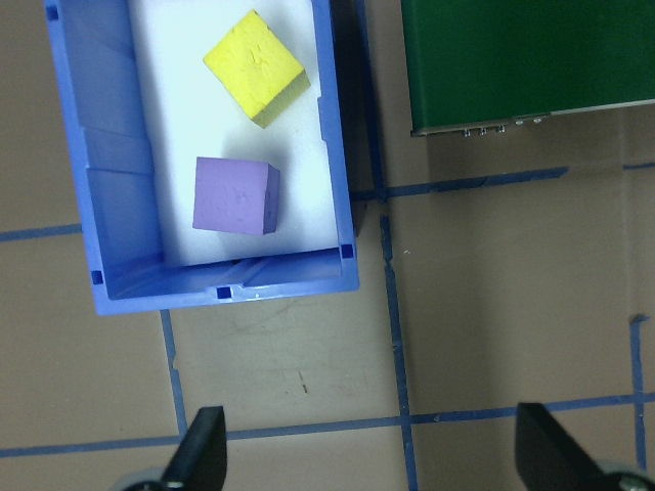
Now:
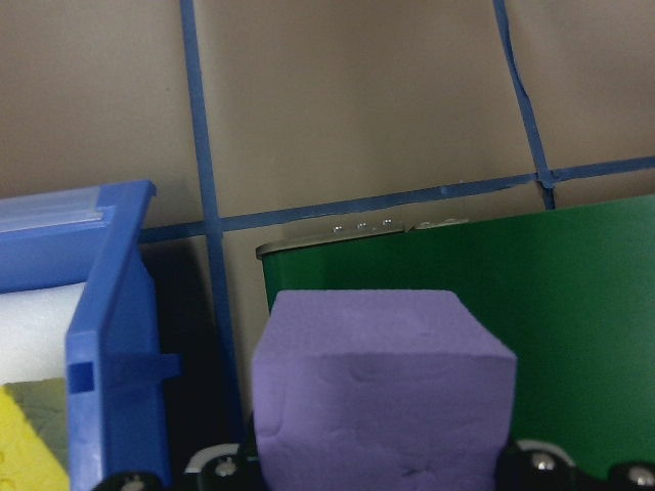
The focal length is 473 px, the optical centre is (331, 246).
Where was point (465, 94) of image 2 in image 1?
out of view
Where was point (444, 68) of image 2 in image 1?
out of view
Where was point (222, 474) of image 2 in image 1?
on the gripper
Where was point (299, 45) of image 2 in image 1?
out of view
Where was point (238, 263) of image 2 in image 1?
out of view
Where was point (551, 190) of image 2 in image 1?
out of view
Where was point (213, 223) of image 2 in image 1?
out of view
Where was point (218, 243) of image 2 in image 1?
out of view
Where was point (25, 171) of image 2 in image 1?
out of view
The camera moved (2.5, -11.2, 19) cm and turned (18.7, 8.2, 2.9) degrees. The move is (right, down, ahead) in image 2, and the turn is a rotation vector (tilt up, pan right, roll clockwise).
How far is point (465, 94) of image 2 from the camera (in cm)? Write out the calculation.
Match in image 1: out of view, so can't triangulate
Estimated depth ≈ 35.8 cm
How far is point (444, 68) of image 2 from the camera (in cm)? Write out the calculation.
Match in image 1: out of view, so can't triangulate
Estimated depth ≈ 36.1 cm
